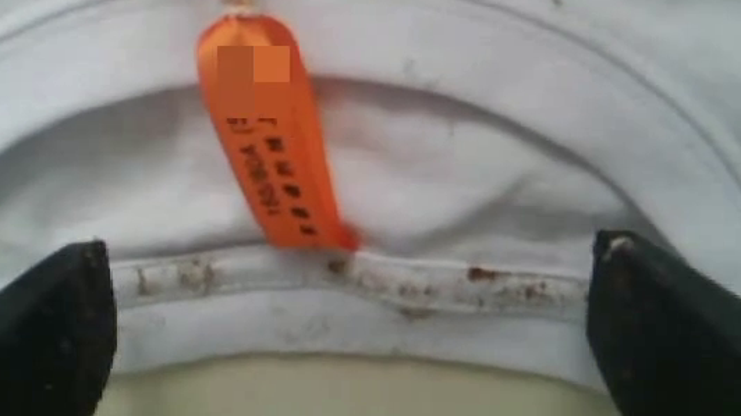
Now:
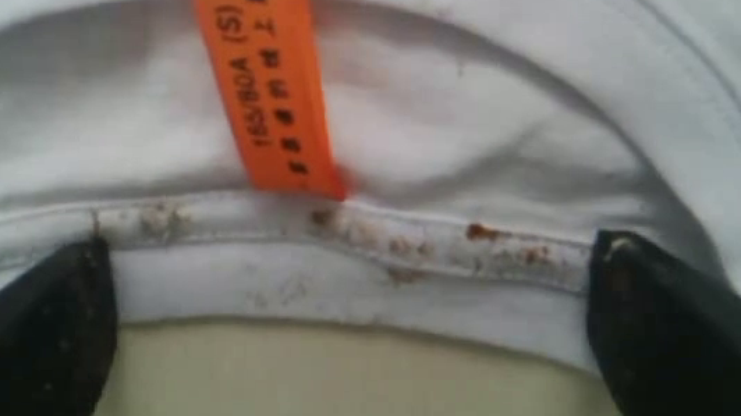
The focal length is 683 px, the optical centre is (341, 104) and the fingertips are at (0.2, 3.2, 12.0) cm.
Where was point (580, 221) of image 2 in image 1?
[572, 259]
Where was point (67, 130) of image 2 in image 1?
[112, 201]
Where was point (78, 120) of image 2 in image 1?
[121, 192]
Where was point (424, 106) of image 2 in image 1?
[421, 166]
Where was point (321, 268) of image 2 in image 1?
[341, 309]
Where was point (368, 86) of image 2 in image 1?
[368, 152]
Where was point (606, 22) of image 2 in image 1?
[582, 82]
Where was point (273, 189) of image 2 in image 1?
[290, 246]
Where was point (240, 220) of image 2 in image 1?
[265, 271]
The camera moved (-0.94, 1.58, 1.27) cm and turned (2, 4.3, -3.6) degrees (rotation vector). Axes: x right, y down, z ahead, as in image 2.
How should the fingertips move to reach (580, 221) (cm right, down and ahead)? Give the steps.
In image 1: (572, 259)
Lens distortion: small
Without the rotation = (572, 259) rotated by (-2, -4.3, 3.6) degrees = (507, 293)
Parallax in x = 507 - 580 = -73 px
Pixels from centre = 507 - 341 = 166 px
Depth = (focal length × move right - pixels from centre × move ahead) / parallax = (683 × (-0.94) - 166 × 1.27) / (-73) = (-642.02 - 210.82) / (-73) = -852.84 / (-73) = 11.7 cm
Right of the camera = (x - centre x) × depth / focal length = (580 - 341) × 11.7 / 683 = 4.1 cm
Down from the camera = (y - centre y) × depth / focal length = (221 - 104) × 11.7 / 683 = 2.0 cm
From the fingertips = (right, down, depth) - fingertips = (4.1, 2.0, 11.7) - (0.2, 3.2, 12.0) = (3.9, -1.2, -0.3) cm
Between the fingers? maybe
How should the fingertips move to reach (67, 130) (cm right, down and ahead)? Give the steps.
In image 1: (112, 201)
Lens distortion: small
Without the rotation = (112, 201) rotated by (-2, -4.3, 3.6) degrees = (45, 212)
Parallax in y = 212 - 130 = 82 px
Pixels from centre = 212 - 104 = 108 px
Depth = (focal length × move down - pixels from centre × move ahead) / parallax = (683 × 1.58 - 108 × 1.27) / 82 = (1079.14 - 137.16) / 82 = 941.98 / 82 = 11.5 cm
Right of the camera = (x - centre x) × depth / focal length = (67 - 341) × 11.5 / 683 = -4.6 cm
Down from the camera = (y - centre y) × depth / focal length = (130 - 104) × 11.5 / 683 = 0.4 cm
From the fingertips = (right, down, depth) - fingertips = (-4.6, 0.4, 11.5) - (0.2, 3.2, 12.0) = (-4.8, -2.8, -0.5) cm
Between the fingers? no
